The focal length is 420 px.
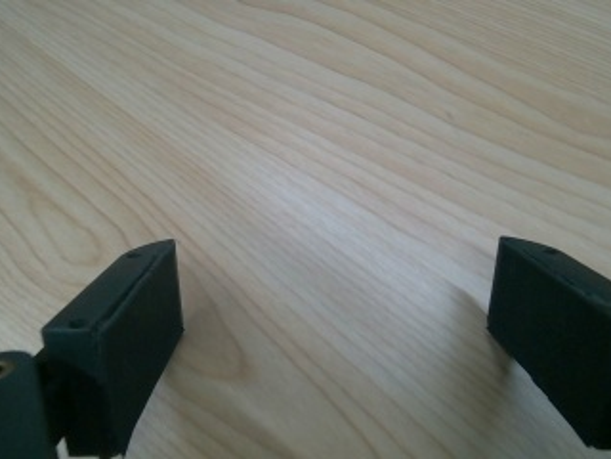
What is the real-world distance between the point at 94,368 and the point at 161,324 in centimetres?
2.0

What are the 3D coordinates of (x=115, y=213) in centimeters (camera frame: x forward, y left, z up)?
(11.9, 5.5, 0.5)

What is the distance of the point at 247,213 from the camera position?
0.120m

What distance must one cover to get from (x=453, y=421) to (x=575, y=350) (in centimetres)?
3.7

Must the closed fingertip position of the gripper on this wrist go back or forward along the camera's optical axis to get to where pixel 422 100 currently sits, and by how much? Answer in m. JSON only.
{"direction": "forward", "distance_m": 0.030}

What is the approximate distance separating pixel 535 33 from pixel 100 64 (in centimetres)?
16.5

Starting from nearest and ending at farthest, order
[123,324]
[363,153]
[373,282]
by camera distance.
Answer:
[123,324], [373,282], [363,153]

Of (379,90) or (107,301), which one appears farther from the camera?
(379,90)

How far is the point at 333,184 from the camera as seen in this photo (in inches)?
4.92

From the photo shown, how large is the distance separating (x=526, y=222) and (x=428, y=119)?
0.148 feet

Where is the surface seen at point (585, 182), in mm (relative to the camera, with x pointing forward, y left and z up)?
(126, -84, 14)

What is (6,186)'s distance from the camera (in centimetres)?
12.3

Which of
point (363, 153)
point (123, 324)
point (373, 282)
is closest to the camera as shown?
point (123, 324)

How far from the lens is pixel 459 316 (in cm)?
10.5

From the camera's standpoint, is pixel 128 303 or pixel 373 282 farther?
pixel 373 282

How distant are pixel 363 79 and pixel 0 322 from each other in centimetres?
13.2

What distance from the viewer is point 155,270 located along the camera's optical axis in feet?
0.248

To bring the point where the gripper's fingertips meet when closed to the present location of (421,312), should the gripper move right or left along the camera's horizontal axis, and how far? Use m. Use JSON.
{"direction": "right", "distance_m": 0.022}

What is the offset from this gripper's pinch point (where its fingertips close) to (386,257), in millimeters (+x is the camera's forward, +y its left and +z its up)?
(1, -15, -1)

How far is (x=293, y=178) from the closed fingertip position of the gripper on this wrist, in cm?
2.8

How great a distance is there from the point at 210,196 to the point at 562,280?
0.090 meters

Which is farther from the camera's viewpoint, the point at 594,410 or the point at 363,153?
the point at 363,153

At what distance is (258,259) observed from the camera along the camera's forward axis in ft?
0.370

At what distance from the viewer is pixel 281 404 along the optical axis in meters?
0.095

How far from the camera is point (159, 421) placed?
92 millimetres

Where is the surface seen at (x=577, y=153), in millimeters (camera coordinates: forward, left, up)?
(131, -86, 24)

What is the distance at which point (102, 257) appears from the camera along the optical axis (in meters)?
0.112
